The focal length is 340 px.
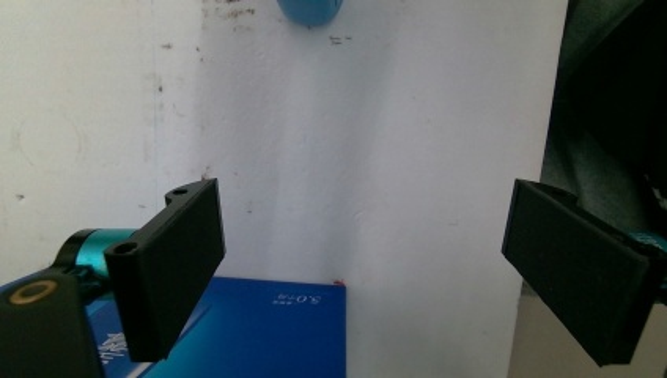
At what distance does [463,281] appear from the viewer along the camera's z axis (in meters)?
0.27

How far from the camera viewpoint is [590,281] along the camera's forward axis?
0.235ft

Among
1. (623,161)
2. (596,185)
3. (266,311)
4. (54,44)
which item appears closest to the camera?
(266,311)

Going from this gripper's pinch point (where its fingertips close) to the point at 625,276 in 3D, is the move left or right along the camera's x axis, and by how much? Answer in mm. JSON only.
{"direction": "right", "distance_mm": 45}

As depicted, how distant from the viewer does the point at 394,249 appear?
272 mm

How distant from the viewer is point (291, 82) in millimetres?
255

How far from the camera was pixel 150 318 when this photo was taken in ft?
0.23

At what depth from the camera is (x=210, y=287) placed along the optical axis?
258 mm

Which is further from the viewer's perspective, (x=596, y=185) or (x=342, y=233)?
(x=596, y=185)

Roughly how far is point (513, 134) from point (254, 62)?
7.94 inches

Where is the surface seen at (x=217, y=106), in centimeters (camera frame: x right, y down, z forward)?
(-8.8, -6.3, 25.9)

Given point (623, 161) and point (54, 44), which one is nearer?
point (54, 44)

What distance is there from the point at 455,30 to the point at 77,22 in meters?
0.28

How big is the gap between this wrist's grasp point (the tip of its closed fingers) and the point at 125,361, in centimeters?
14.9

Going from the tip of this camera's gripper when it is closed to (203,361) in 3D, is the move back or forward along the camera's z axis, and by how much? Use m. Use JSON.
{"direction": "forward", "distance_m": 0.062}

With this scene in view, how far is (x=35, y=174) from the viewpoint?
0.894 ft

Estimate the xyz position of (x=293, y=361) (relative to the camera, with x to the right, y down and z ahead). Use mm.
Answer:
(-21, 91, 180)

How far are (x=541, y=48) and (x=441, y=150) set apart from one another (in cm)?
10.1

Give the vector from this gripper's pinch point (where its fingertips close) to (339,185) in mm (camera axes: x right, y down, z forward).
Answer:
(-6, -11, 152)

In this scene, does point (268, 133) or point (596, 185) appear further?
point (596, 185)

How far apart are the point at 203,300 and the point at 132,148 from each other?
0.13 m

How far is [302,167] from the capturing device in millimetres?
264

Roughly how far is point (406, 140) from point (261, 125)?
0.363 feet

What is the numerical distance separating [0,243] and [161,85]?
19.2cm

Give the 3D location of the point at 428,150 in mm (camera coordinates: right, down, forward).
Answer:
(72, -29, 259)

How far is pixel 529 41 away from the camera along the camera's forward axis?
24.4 centimetres

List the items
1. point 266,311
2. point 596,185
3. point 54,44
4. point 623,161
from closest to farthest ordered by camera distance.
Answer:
point 266,311
point 54,44
point 623,161
point 596,185
